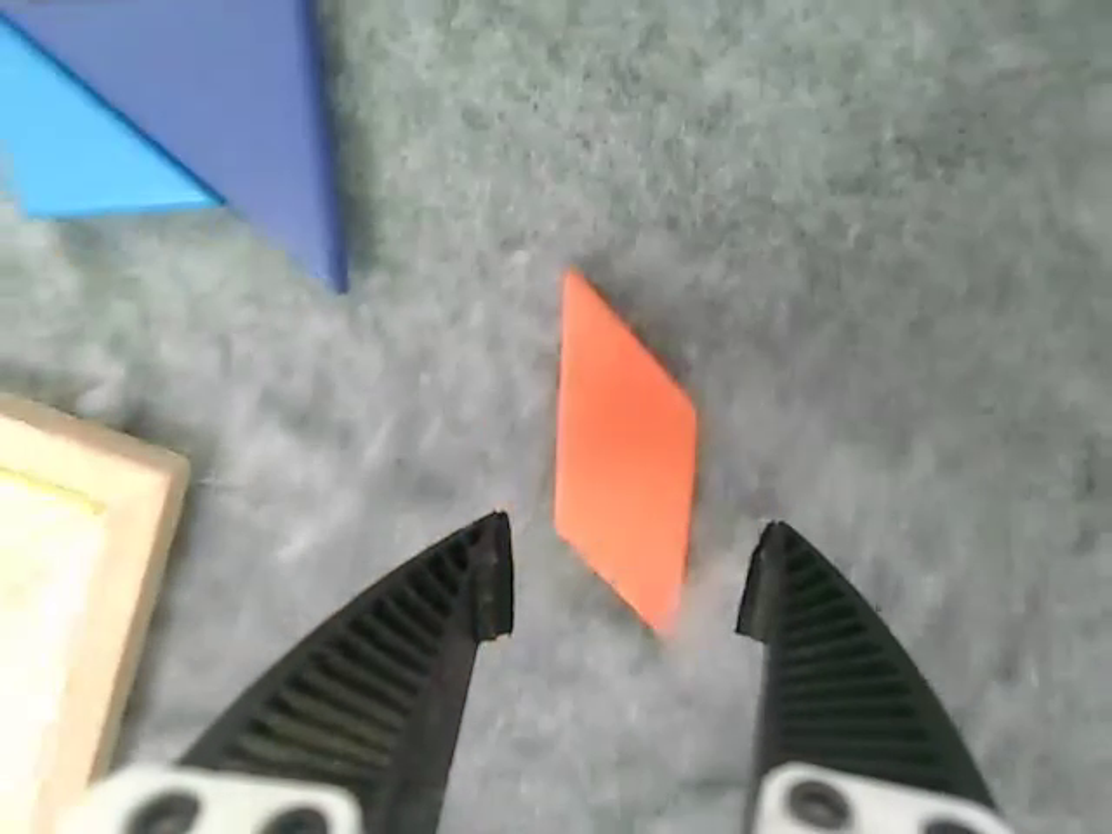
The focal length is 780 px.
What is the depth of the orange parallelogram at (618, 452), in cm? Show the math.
True size ≈ 2.7 cm
Edges: (555, 450), (697, 455)
Size in the image = √((697 − 555)² + (455 − 450)²) = 142 px
Distance = focal length × true size ÷ size in the image = 780 × 2.7 ÷ 142 = 14.8 cm
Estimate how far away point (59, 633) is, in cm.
15.7
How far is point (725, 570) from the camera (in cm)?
16.1
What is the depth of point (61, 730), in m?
0.158
